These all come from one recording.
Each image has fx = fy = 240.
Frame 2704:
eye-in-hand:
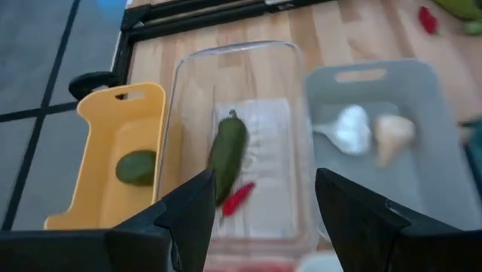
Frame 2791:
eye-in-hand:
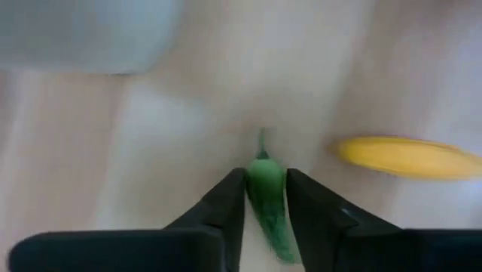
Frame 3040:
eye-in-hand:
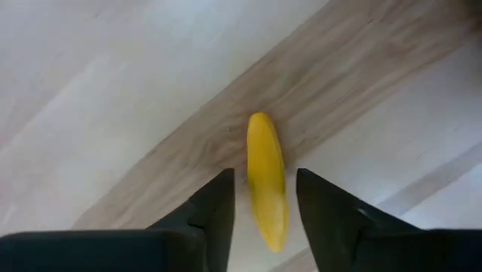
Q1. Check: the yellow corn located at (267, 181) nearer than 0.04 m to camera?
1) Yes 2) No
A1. 2

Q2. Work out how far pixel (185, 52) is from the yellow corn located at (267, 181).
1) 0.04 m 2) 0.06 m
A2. 2

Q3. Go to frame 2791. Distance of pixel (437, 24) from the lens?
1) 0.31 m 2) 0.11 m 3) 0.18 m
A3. 2

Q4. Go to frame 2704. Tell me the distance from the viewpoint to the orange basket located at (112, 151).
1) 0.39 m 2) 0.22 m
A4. 1

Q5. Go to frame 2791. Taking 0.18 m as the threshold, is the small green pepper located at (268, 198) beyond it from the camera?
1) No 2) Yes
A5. 1

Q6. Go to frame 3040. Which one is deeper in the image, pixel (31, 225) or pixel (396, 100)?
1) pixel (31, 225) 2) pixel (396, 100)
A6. 1

